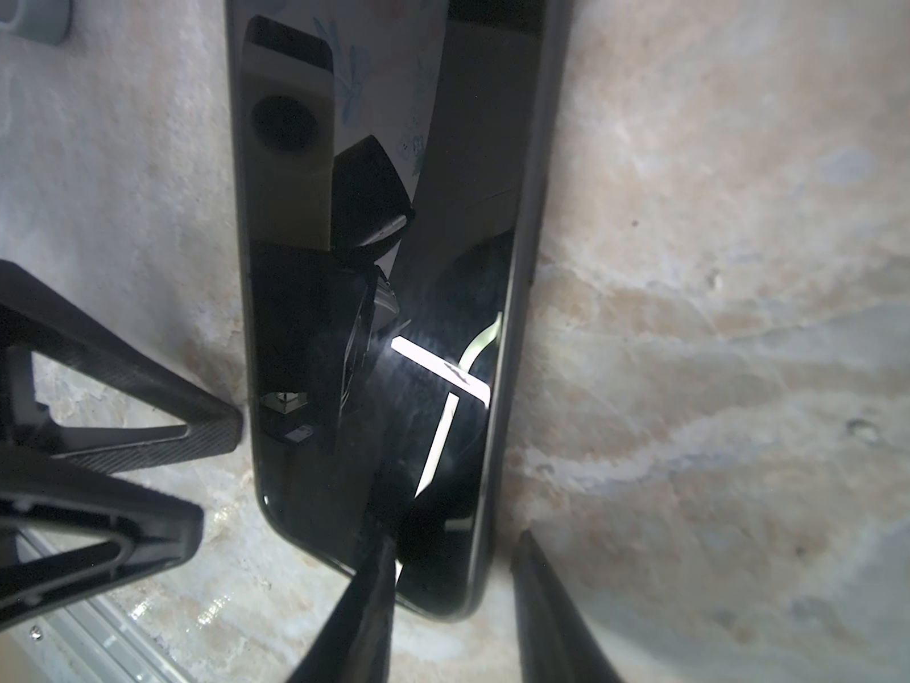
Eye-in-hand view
Query: What lateral correction lines the TCP up with the phone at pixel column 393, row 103? Answer in centimeters. Answer in a sentence.
Result: It's 1.1 centimeters left.
Query: Which way in the onboard image, up or down, gets the tool pointing at the phone? Answer in a sentence.
Result: It has to go up to point at the phone.
Query: How far ahead along the tool axis is the phone from the TCP? Answer in centimeters. Tell me briefly.
Result: Looks like 2.9 centimeters.
